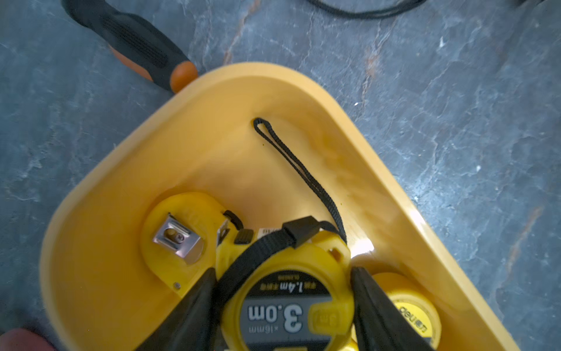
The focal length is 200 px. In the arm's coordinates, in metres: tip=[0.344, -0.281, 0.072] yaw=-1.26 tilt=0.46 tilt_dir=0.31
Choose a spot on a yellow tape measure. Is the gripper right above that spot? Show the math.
Yellow tape measure: pixel (289, 306)
Spot straight below the gripper: (283, 281)
Offset right in the picture ≈ 0.002 m
Offset up in the picture ≈ 0.003 m
Picture right, in the arm's axes = (cos(yaw), sin(yaw)) = (cos(-1.26), sin(-1.26)) = (0.306, -0.952)
Picture up, in the arm's axes = (-sin(yaw), cos(yaw)) = (0.952, 0.306)
Move = offset right * picture right + offset up * picture up = 0.002 * (0.306, -0.952) + 0.003 * (0.952, 0.306) = (0.003, -0.001) m
New position = tip + move = (0.344, -0.281) + (0.003, -0.001) = (0.347, -0.282) m
Distance to move = sqrt(0.003^2 + (-0.001)^2) = 0.003 m
Lined up (within 0.02 m)? 0.003 < 0.02, so yes
